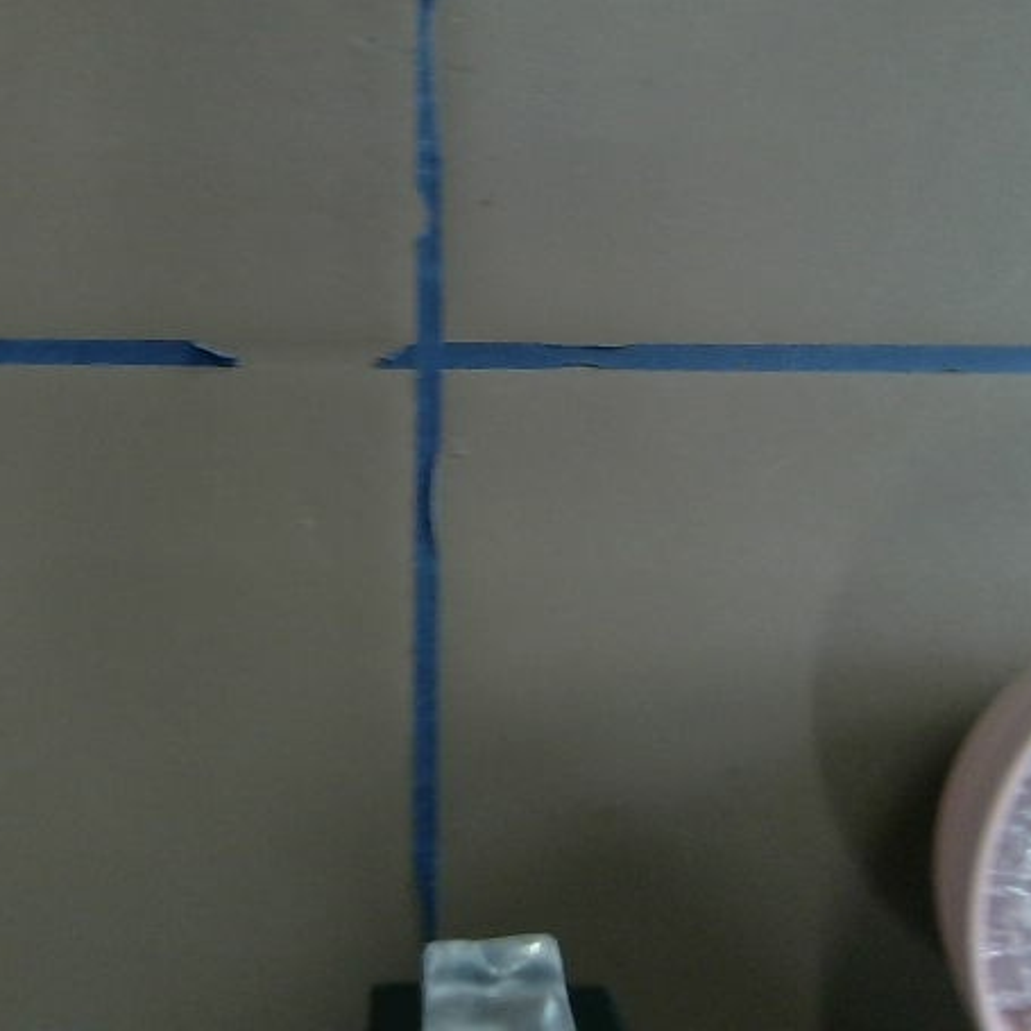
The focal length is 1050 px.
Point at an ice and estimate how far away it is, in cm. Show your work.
Pixel: (481, 984)
Opposite edges: (424, 983), (565, 983)
Span in pixels = 565 - 424 = 141 px
Actual span ≈ 2.0 cm
Distance = focal length * actual span / span in pixels = 1050 * 2.0 / 141 = 14.9 cm
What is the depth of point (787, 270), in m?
0.387
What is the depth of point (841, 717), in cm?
38.9
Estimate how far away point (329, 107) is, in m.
0.397
